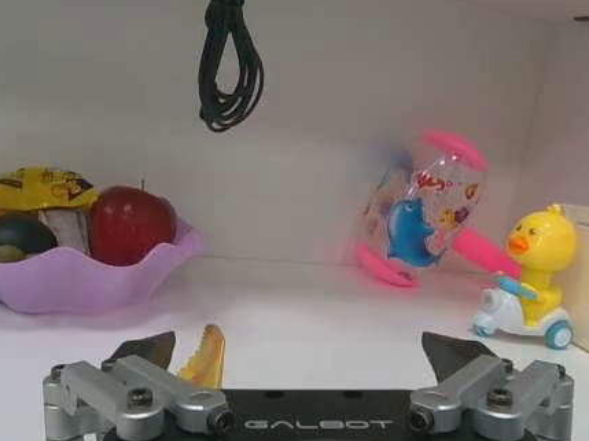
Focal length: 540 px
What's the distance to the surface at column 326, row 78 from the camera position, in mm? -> 587 millimetres
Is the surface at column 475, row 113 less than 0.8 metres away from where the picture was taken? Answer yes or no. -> yes
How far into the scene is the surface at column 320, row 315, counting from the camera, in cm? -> 46.8 centimetres
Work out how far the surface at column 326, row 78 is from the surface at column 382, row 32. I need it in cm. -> 8.2 centimetres
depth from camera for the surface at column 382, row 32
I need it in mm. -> 594 millimetres
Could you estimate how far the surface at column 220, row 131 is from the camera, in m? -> 0.373 metres
